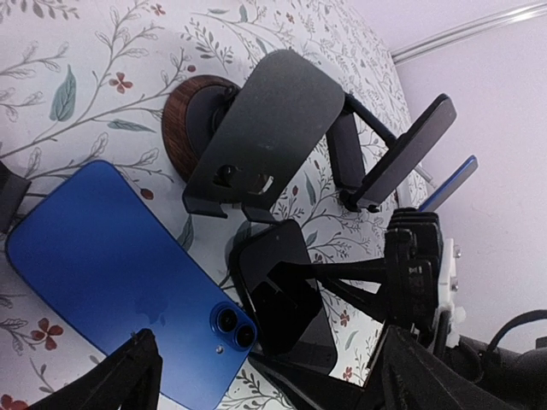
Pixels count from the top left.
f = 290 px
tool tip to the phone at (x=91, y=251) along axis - 1.3 inches
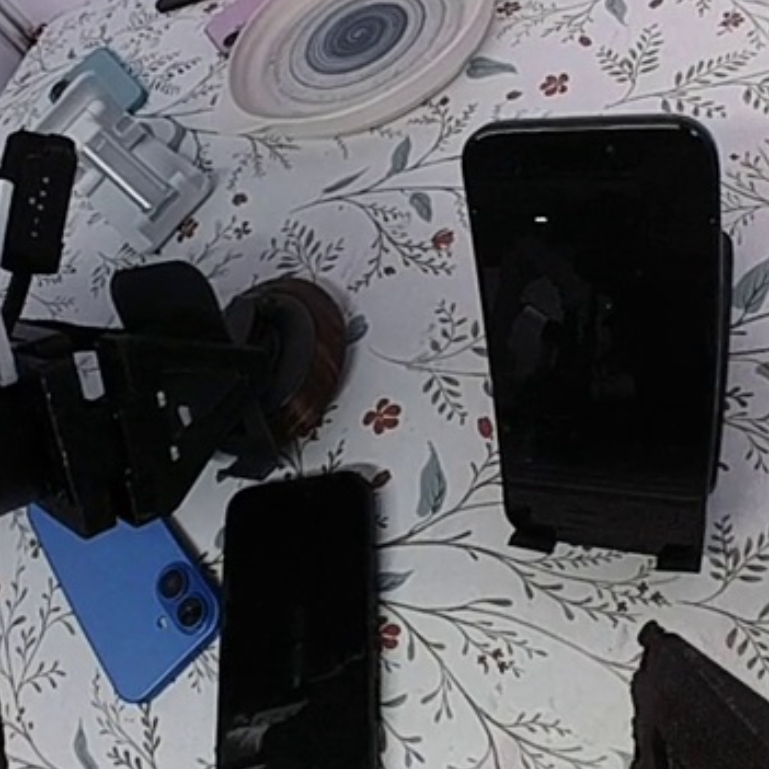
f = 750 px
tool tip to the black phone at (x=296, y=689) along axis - 4.7 inches
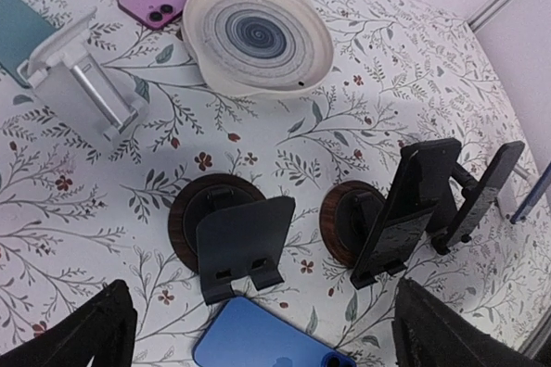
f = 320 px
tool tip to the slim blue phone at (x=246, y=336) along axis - 2.9 inches
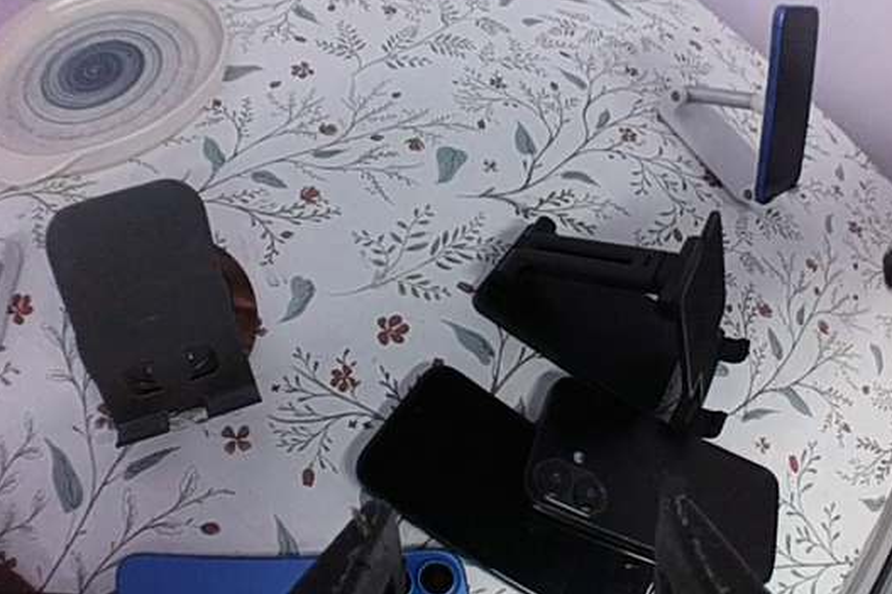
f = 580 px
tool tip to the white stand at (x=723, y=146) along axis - 15.1 inches
